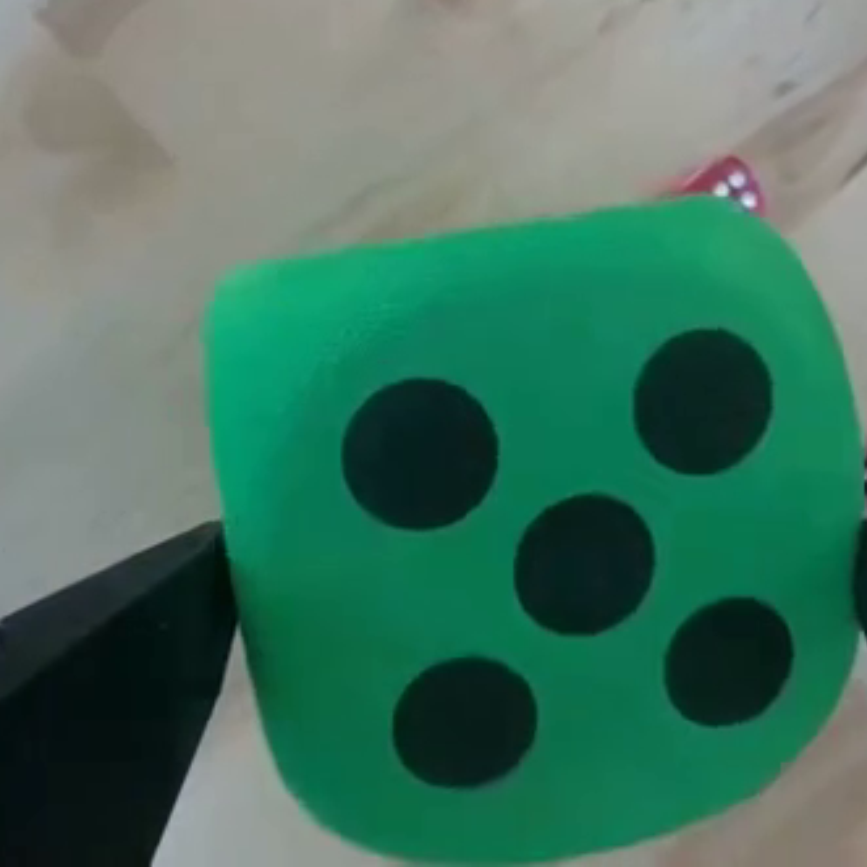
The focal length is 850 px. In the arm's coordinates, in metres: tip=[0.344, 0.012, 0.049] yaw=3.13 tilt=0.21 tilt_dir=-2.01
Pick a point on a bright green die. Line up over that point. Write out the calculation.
Bright green die: pixel (530, 540)
Where the gripper would land: (552, 551)
Offset right in the picture ≈ -0.005 m
Offset up in the picture ≈ 0.006 m
Picture right, in the arm's axes = (cos(yaw), sin(yaw)) = (cos(3.13), sin(3.13)) = (-1.000, 0.012)
Picture up, in the arm's axes = (-sin(yaw), cos(yaw)) = (-0.012, -1.000)
Move = offset right × picture right + offset up × picture up = -0.005 × (-1.000, 0.012) + 0.006 × (-0.012, -1.000) = (0.005, -0.006) m
Goal = tip + move = (0.344, 0.012) + (0.005, -0.006) = (0.349, 0.006) m
Distance to move = √(0.005² + (-0.006)²) = 0.008 m
Lined up already (within 0.02 m)? 0.008 < 0.02, so yes
